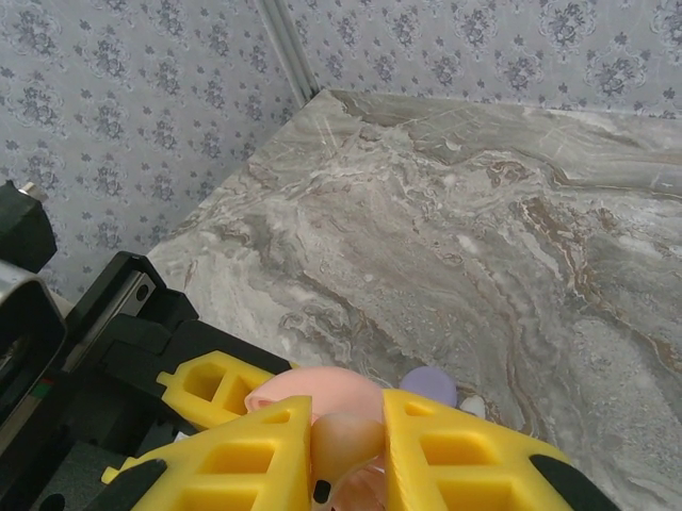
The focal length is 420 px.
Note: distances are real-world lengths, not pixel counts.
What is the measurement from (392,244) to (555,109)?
318mm

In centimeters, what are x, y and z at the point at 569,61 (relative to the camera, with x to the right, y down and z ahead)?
(28.7, -24.7, 52.1)

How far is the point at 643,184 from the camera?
43.0 cm

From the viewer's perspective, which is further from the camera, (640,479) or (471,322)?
(471,322)

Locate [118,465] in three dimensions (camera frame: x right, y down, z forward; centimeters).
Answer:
(-5.9, 5.5, 10.8)

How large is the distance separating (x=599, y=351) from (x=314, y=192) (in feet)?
1.325

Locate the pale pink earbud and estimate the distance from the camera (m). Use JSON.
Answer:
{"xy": [346, 437], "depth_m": 0.086}

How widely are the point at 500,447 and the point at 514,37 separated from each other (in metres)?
0.606

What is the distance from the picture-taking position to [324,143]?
26.88 inches

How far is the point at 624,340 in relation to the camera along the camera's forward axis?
33.9 cm

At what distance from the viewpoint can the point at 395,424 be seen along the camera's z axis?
75mm

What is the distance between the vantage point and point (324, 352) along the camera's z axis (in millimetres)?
425

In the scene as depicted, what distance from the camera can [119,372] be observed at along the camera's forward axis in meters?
0.120

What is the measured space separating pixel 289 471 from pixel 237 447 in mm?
14

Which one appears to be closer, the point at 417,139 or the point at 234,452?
the point at 234,452

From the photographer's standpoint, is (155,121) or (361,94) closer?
(155,121)

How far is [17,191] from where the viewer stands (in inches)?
3.42

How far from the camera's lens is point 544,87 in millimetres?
566
